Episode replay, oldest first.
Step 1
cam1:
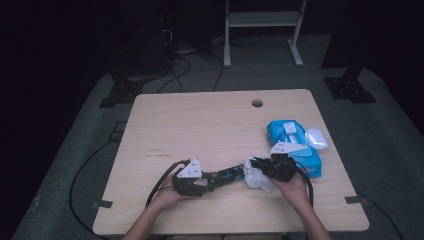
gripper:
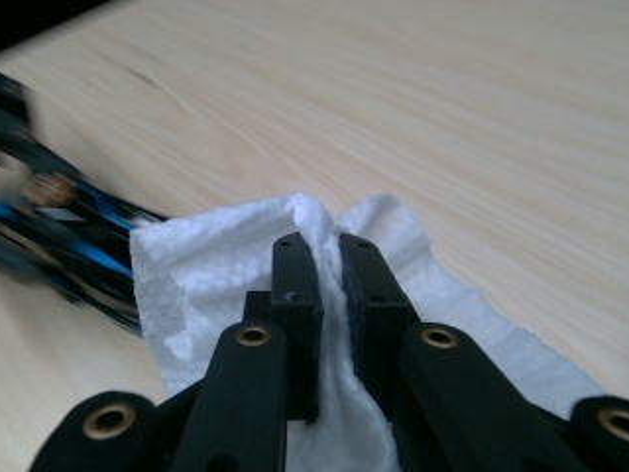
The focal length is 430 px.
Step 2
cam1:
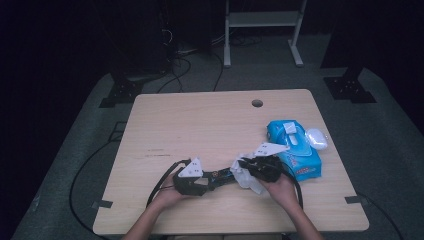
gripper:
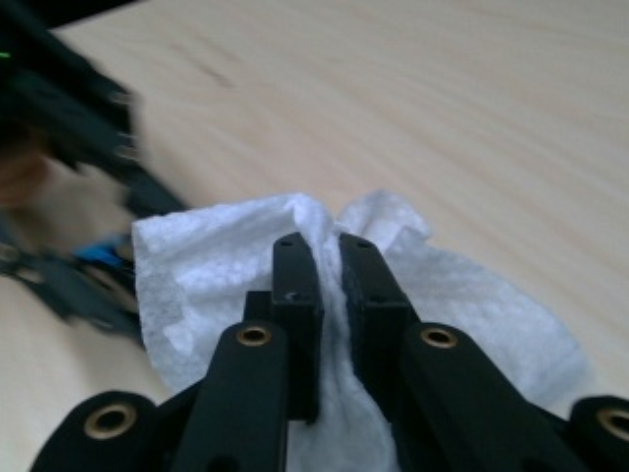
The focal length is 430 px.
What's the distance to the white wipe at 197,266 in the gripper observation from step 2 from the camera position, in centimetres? 11 cm
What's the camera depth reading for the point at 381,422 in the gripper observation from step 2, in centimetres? 8 cm
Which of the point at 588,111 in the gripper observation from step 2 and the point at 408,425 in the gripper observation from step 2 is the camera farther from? the point at 588,111 in the gripper observation from step 2
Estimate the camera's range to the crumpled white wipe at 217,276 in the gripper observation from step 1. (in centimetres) 12 cm
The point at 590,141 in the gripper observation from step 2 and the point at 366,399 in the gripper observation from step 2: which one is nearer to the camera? the point at 366,399 in the gripper observation from step 2
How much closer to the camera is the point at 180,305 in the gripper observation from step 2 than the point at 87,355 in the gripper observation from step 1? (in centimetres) 8 cm
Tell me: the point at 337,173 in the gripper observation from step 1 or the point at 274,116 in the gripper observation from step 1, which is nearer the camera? the point at 337,173 in the gripper observation from step 1
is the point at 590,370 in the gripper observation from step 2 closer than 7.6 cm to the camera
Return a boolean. false
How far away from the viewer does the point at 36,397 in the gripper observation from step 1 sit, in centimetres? 17 cm
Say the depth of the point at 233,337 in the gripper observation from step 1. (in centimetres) 7 cm
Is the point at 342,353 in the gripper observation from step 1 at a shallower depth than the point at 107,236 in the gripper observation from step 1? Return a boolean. true
